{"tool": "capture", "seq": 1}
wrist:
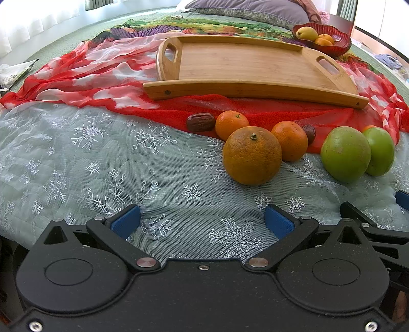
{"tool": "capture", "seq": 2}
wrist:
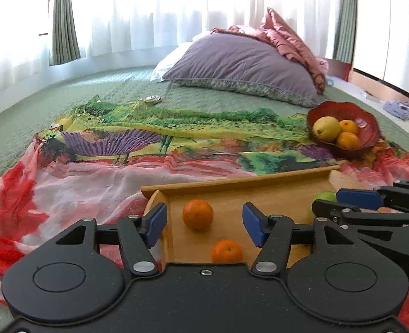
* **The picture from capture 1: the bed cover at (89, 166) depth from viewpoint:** 0.167 meters.
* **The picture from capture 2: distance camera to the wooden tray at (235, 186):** 0.325 meters.
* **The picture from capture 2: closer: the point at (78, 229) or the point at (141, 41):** The point at (78, 229).
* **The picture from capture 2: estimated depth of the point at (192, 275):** 0.059 meters.
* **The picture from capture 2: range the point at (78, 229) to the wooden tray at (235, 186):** 0.266 meters.
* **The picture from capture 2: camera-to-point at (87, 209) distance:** 0.278 meters.
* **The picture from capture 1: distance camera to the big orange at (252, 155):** 0.140 meters.
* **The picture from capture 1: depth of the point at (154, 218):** 0.138 meters.
